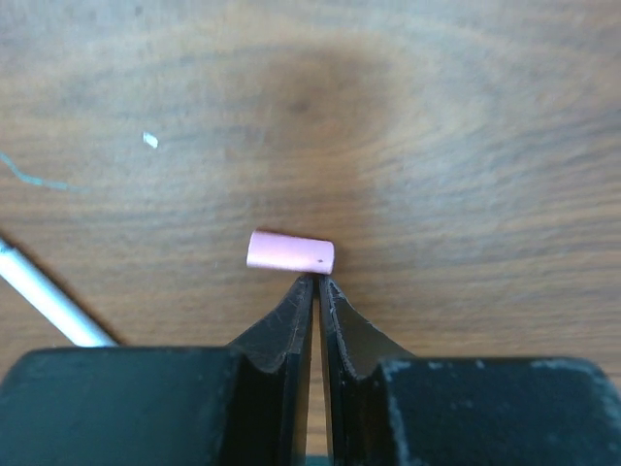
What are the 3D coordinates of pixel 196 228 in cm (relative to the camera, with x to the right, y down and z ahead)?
(-4.5, -0.4, 14.2)

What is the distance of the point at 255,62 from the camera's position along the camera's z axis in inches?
4.65

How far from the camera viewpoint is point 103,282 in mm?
153

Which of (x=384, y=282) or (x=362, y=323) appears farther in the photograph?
(x=384, y=282)

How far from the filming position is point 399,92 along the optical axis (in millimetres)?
121

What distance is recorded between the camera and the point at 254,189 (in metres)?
0.136

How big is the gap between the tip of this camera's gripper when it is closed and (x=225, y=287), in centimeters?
3.6

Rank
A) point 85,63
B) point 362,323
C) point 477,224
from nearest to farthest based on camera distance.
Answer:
1. point 362,323
2. point 85,63
3. point 477,224

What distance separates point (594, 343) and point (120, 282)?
0.656ft

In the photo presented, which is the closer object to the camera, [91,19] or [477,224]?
[91,19]

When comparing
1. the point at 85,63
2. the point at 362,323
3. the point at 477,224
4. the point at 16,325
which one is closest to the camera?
the point at 362,323

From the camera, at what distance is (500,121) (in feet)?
0.407

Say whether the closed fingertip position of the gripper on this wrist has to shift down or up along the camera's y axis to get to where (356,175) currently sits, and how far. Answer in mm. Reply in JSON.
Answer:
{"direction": "up", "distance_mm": 40}

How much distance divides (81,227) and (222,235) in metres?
0.054

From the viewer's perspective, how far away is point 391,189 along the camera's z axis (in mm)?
134

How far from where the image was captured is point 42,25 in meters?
0.115

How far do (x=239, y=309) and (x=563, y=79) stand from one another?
140 millimetres

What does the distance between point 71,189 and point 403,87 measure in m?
0.121

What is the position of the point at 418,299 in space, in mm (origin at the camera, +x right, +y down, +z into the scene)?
(40, 24, 153)

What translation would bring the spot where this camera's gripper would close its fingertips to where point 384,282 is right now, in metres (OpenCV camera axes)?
(0.028, -0.001, 0.001)

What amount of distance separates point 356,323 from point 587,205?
101 mm

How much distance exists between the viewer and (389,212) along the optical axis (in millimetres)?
138

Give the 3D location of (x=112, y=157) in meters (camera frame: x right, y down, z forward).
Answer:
(-0.072, -0.028, 0.132)

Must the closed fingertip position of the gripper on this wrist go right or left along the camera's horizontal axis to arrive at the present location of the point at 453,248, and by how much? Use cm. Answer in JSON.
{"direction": "right", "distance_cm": 5.2}

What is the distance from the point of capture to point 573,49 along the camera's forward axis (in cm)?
11.5

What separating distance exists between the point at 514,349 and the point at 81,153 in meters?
0.187

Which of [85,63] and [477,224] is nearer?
[85,63]
